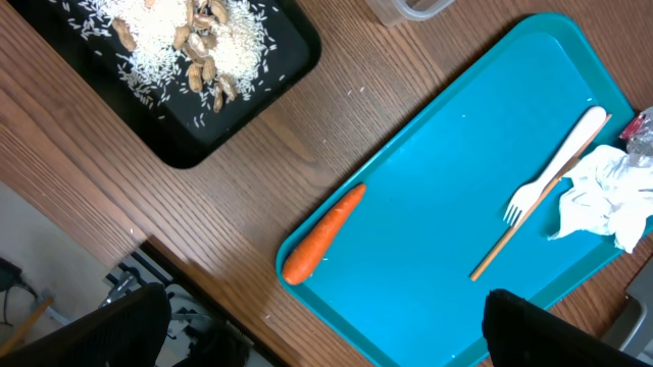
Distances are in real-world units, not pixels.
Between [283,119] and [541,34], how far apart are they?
11.06 inches

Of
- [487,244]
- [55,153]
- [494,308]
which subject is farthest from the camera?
[487,244]

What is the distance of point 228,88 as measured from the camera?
323 mm

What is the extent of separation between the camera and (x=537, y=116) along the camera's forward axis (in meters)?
0.360

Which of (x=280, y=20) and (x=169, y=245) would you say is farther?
(x=169, y=245)

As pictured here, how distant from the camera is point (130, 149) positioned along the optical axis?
1.116 feet

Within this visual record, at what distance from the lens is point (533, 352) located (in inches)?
2.94

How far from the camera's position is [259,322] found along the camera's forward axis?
406 millimetres

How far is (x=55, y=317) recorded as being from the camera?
4.080 ft

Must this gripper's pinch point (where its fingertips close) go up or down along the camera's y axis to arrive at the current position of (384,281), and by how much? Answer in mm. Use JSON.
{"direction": "down", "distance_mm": 84}

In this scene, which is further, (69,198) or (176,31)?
(69,198)

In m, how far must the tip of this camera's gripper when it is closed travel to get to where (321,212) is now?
0.265

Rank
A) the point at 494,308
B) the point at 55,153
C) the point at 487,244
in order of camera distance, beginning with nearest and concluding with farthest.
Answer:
the point at 494,308 → the point at 55,153 → the point at 487,244

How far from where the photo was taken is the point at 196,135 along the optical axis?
0.341m

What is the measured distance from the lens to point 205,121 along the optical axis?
0.338 metres

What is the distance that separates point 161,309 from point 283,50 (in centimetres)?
28.3

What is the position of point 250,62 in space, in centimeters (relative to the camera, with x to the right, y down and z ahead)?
(-7.5, -11.8, 32.0)

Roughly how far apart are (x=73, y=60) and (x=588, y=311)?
669mm

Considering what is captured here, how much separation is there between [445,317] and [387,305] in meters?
0.080

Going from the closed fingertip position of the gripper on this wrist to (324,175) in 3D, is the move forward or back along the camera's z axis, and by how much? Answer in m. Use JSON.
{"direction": "forward", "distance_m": 0.268}

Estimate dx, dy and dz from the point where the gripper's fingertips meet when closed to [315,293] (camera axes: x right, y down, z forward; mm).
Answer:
(-14, 97, 304)

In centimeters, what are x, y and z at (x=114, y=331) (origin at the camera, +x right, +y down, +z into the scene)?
(-4.6, 3.2, 7.1)

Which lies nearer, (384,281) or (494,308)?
(494,308)

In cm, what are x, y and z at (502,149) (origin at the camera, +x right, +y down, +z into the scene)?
(19.4, -3.9, 36.7)

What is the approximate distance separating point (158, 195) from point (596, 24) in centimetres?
49.4

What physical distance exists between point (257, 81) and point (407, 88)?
154 mm

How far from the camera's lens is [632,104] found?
1.199 feet
